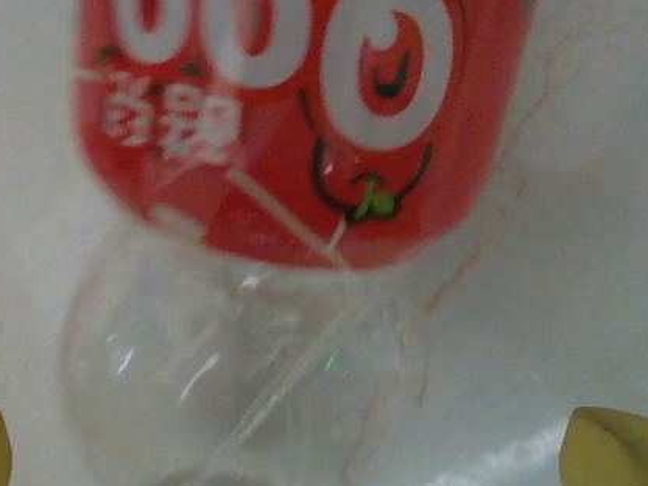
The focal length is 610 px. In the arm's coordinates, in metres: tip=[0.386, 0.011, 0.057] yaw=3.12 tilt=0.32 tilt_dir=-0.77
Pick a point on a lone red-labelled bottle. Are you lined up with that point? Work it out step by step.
Lone red-labelled bottle: at (281, 98)
Where the gripper would land: (331, 328)
Gap right in the picture: about 0.004 m
Gap up in the picture: about 0.052 m
Picture right, in the arm's axes = (cos(yaw), sin(yaw)) = (cos(3.12), sin(3.12)) = (-1.000, 0.022)
Picture up, in the arm's axes = (-sin(yaw), cos(yaw)) = (-0.022, -1.000)
Move = gap right * picture right + gap up * picture up = 0.004 * (-1.000, 0.022) + 0.052 * (-0.022, -1.000) = (-0.005, -0.052) m
New position = tip + move = (0.386, 0.011) + (-0.005, -0.052) = (0.381, -0.041) m
Distance to move = sqrt((-0.005)^2 + (-0.052)^2) = 0.052 m
Lined up (within 0.02 m)? 0.052 >= 0.02, so no
